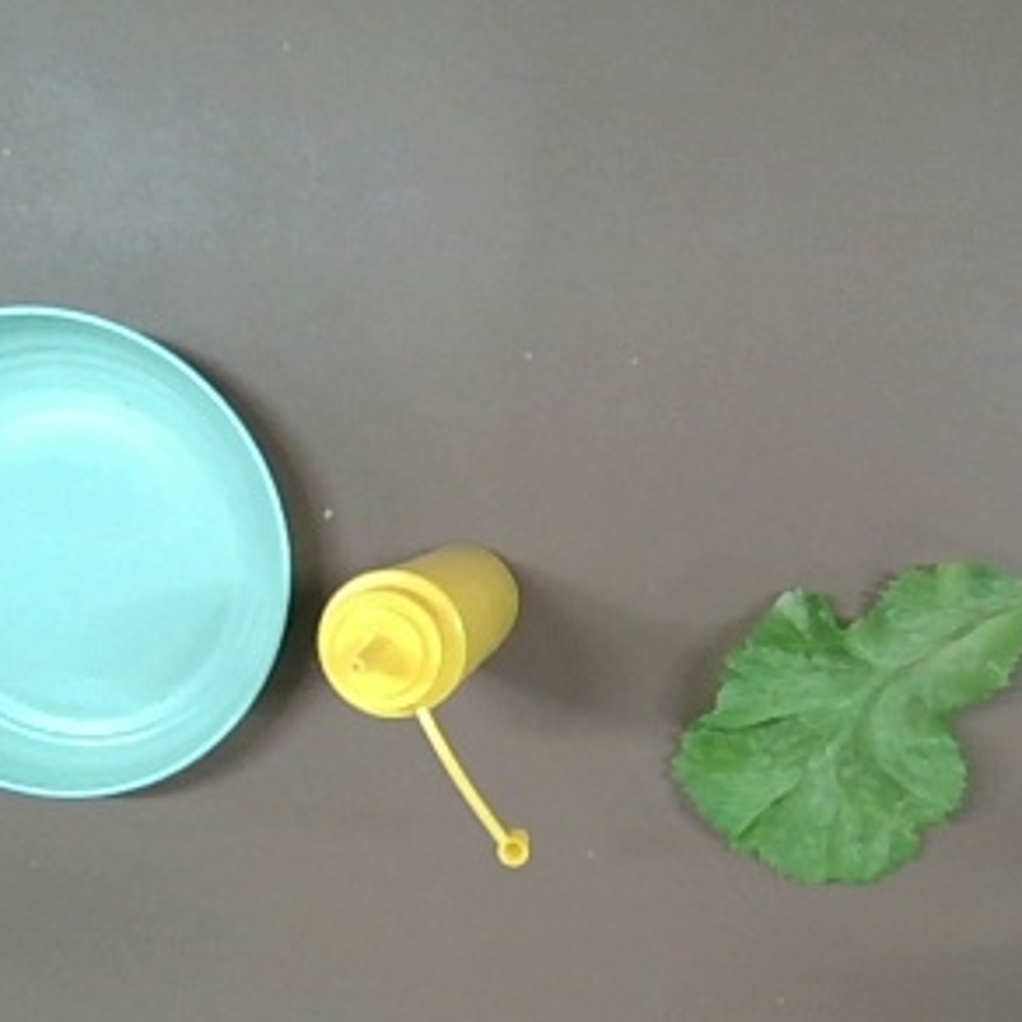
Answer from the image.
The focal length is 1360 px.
- If the green lettuce leaf were nudged slightly to the left in the image, would the gap between it and the yellow squeeze bottle at 407,631 in the photo shrink?
= yes
- An arm moving in from the image's right side grabs the first object it reaches horizontally. Which is it, the yellow squeeze bottle at 407,631 or the green lettuce leaf?
= the green lettuce leaf
